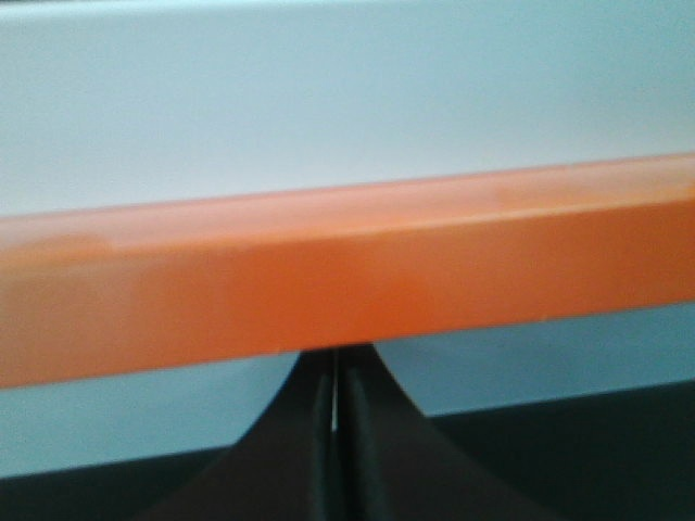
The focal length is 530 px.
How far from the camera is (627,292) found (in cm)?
8.3

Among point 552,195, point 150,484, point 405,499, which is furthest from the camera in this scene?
point 150,484

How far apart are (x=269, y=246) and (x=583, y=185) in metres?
0.054

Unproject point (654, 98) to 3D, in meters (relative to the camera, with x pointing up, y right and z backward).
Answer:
(0.028, 0.064, -0.108)

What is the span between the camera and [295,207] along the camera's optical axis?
9.3cm

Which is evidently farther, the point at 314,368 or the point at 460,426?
the point at 460,426

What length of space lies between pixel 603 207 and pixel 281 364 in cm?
10.8

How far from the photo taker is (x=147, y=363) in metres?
0.077

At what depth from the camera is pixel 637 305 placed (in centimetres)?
8.5

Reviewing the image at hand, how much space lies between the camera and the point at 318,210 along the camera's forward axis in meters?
0.091

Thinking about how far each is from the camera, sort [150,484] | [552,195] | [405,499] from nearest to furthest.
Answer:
[405,499] < [552,195] < [150,484]

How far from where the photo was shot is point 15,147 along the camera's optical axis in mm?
97

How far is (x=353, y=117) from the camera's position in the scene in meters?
0.102

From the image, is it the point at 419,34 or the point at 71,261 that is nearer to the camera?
the point at 71,261

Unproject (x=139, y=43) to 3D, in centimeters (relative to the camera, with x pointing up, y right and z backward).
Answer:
(3.3, -3.4, -9.3)

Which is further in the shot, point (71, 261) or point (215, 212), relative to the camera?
point (215, 212)

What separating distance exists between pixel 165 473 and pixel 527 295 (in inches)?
5.51

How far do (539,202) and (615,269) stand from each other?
0.60 inches

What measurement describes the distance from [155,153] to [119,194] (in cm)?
1.1

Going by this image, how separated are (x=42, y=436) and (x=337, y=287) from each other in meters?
0.132

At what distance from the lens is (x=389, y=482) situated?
2.54 inches

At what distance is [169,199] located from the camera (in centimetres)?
10.3

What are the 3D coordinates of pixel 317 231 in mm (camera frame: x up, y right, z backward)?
(1, -3, -77)
